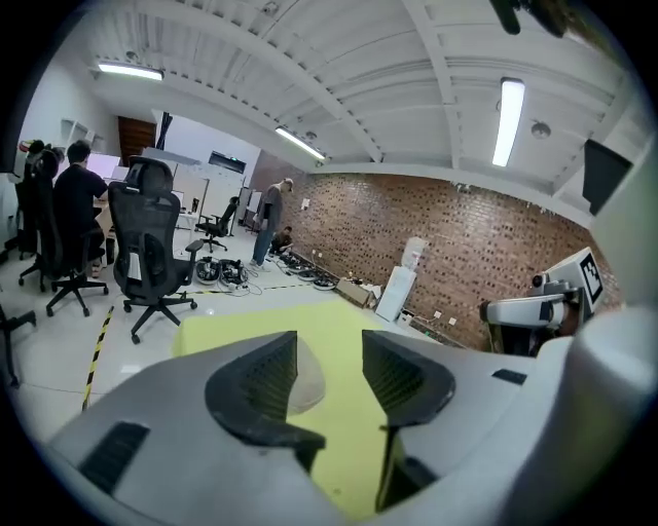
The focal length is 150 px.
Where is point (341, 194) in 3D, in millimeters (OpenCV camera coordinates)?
(298, -1437, 3395)

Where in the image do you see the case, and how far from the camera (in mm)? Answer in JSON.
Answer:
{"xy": [307, 382], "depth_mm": 222}

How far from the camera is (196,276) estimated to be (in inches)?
59.76

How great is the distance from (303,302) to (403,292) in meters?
1.44

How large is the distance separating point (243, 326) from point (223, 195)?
14.634 feet

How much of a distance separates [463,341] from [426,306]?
795mm

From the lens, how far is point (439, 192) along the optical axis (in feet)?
6.86

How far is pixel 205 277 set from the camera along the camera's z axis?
157.3cm

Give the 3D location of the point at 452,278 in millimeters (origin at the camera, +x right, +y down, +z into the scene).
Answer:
(1829, 321, 1918)

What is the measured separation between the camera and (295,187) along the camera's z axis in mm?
4602

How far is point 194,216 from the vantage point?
1.52 metres

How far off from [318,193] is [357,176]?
117.1 centimetres

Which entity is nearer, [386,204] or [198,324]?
[198,324]

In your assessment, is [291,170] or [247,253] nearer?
[247,253]

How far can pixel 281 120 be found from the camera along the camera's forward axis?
2.49 metres

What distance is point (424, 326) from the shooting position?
6.845 feet

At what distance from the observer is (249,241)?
410.4cm

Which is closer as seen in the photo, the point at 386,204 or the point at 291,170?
the point at 386,204
